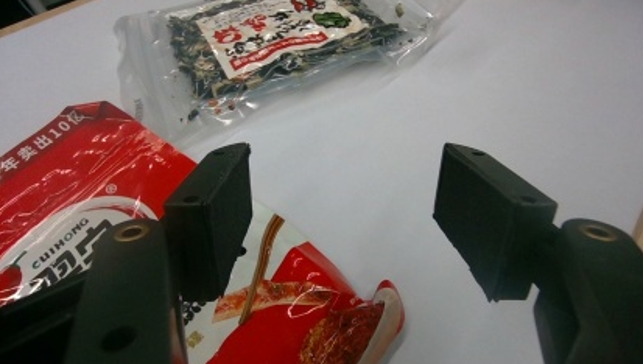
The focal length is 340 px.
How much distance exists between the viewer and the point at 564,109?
0.224m

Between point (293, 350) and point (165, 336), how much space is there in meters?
0.087

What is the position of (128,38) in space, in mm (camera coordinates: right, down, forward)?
(-171, -128, 300)

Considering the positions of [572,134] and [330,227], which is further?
[572,134]

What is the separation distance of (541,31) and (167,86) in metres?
0.305

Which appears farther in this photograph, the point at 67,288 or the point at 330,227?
the point at 330,227

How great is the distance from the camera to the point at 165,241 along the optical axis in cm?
7.1

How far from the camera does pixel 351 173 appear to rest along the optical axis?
201mm

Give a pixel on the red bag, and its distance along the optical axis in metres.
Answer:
(89, 184), 0.179 metres

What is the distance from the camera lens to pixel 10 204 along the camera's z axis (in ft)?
0.551

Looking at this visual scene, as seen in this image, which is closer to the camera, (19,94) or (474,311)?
(474,311)

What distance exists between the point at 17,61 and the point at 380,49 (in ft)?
1.040

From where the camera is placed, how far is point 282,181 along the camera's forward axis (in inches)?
7.89

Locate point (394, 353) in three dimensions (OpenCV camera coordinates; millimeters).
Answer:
(31, 73, 141)

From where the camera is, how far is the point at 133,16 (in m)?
0.318

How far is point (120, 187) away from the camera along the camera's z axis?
0.181 meters

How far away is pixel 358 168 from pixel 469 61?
0.141 m

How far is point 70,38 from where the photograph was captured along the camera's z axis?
12.64 inches
